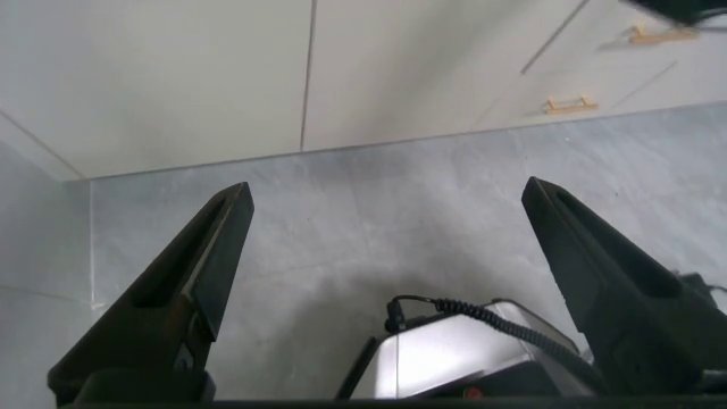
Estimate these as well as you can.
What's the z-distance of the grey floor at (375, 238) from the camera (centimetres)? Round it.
82 cm.
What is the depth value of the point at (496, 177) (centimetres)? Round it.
94 cm.
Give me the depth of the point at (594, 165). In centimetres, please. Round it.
103 cm.
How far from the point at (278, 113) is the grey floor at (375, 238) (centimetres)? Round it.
38 cm.
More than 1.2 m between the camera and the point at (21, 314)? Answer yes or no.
No.
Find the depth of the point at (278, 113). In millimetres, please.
538 mm.
